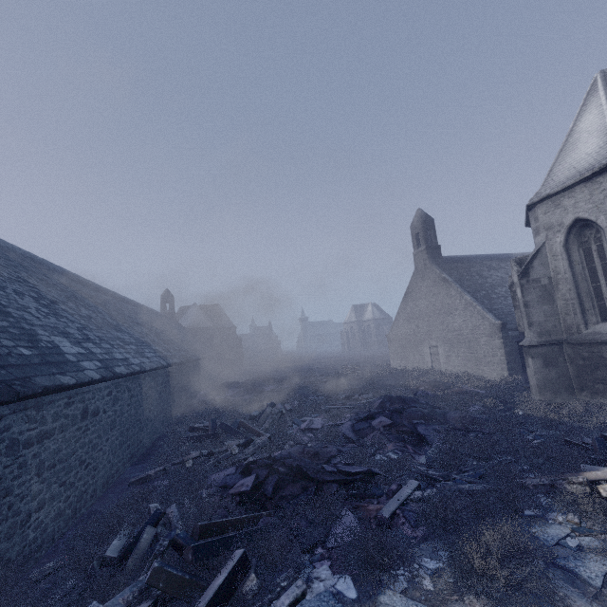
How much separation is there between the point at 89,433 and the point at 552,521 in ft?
30.1

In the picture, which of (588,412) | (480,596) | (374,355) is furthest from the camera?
(374,355)

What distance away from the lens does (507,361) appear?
16.8 m

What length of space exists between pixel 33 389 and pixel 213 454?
4672 millimetres

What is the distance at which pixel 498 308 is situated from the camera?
18953 millimetres

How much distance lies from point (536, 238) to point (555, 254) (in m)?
1.10

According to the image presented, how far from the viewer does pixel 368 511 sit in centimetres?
531

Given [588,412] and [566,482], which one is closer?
[566,482]

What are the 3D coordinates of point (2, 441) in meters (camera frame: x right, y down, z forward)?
(-4.53, 2.08, 4.57)

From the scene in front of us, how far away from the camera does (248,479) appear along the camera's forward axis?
236 inches

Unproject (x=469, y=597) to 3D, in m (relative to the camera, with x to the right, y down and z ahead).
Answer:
(1.88, 3.32, 3.43)

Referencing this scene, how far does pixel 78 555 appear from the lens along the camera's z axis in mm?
4535

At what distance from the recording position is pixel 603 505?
4.61 meters

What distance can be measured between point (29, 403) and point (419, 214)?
1003 inches

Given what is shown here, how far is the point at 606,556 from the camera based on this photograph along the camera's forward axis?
12.2 ft

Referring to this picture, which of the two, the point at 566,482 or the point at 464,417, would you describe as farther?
the point at 464,417

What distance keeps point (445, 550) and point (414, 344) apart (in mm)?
23057

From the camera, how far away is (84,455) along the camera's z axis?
22.4 feet

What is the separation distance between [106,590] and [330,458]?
5011 mm

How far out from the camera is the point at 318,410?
1348cm

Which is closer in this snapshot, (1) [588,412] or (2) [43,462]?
(2) [43,462]

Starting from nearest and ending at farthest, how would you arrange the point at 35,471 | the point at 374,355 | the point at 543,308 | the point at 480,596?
the point at 480,596 → the point at 35,471 → the point at 543,308 → the point at 374,355

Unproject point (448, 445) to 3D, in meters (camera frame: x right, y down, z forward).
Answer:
(3.61, 3.53, 7.57)
